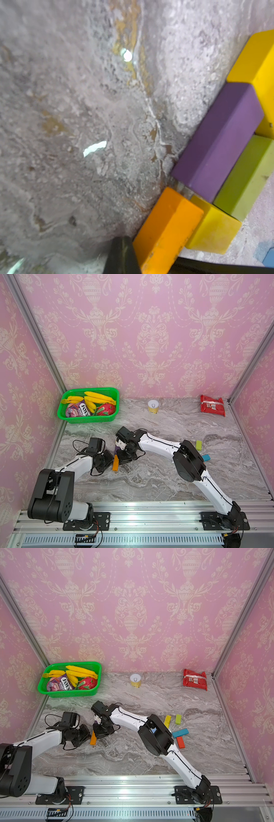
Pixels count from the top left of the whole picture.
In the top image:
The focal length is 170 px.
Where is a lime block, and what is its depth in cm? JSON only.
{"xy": [247, 177], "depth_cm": 12.4}
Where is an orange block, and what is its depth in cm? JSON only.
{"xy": [167, 230], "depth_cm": 9.1}
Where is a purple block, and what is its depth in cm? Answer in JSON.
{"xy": [220, 141], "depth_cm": 8.9}
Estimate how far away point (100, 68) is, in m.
0.06
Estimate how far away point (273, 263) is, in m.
0.27
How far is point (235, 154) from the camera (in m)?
0.10
